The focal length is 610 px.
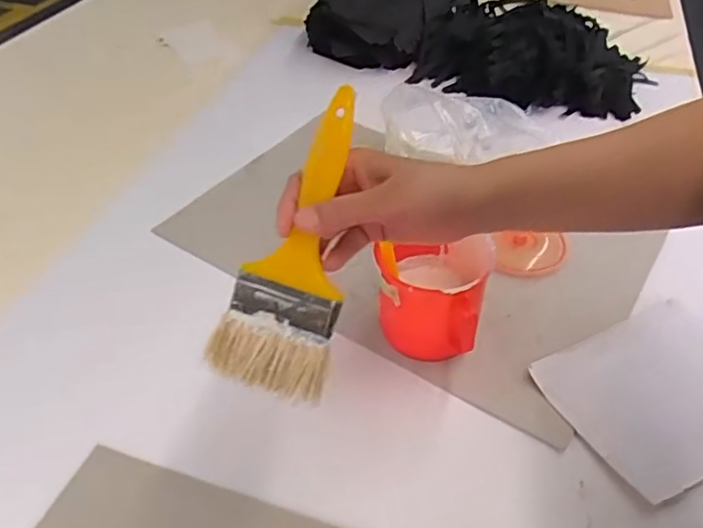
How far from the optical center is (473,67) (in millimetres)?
1078

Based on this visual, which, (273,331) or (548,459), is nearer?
(273,331)

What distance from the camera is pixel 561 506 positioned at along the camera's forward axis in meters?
0.520

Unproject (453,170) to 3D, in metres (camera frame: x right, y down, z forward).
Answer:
(0.066, -0.060, 0.390)

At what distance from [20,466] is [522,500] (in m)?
0.755

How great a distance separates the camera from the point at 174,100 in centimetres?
131.4

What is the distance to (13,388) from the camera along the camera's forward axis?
90.6 centimetres

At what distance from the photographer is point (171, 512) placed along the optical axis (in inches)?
20.36

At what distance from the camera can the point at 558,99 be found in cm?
100.2

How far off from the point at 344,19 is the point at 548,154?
778mm

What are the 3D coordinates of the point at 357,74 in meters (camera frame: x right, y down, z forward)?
(0.012, -0.345, 1.099)

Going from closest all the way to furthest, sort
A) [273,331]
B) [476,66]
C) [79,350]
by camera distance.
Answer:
1. [273,331]
2. [79,350]
3. [476,66]

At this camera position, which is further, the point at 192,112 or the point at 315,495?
the point at 192,112

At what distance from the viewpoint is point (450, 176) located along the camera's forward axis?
15.27 inches

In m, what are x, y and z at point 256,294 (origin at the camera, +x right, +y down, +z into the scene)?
(-0.060, 0.019, 0.394)

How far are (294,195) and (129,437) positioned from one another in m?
0.745

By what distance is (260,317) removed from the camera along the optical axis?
390 mm

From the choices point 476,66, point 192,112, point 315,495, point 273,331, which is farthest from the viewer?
point 192,112

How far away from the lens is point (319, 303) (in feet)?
1.253

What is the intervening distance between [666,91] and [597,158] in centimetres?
79.8

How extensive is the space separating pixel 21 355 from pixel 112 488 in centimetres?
48.0

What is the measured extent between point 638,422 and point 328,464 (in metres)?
0.347

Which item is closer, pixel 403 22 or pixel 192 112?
pixel 403 22
